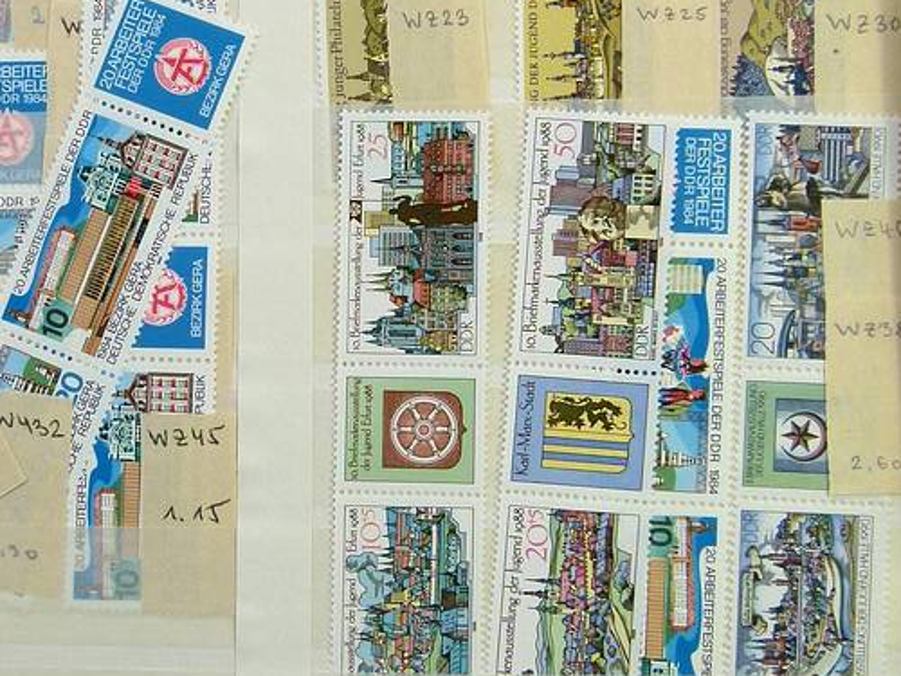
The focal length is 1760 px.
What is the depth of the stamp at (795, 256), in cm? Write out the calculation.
Edge pixels: (821, 124), (813, 360)
Physical span ≈ 4.0 cm
Span in the image = √((821 - 813)² + (360 - 124)²) = 236 px
Distance from the camera = focal length · physical span / span in the image = 1760 · 4.0 / 236 = 29.8 cm
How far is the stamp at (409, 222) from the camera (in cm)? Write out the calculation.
Edge pixels: (409, 119), (409, 355)
Physical span ≈ 4.0 cm
Span in the image = 355 - 119 = 236 px
Distance from the camera = focal length · physical span / span in the image = 1760 · 4.0 / 236 = 29.8 cm
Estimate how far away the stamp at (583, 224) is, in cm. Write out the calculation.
Edge pixels: (600, 119), (587, 358)
Physical span ≈ 4.1 cm
Span in the image = √((600 - 587)² + (358 - 119)²) = 239 px
Distance from the camera = focal length · physical span / span in the image = 1760 · 4.1 / 239 = 30.2 cm
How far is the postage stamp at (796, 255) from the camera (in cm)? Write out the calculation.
Edge pixels: (821, 124), (812, 360)
Physical span ≈ 4.0 cm
Span in the image = √((821 - 812)² + (360 - 124)²) = 236 px
Distance from the camera = focal length · physical span / span in the image = 1760 · 4.0 / 236 = 29.8 cm
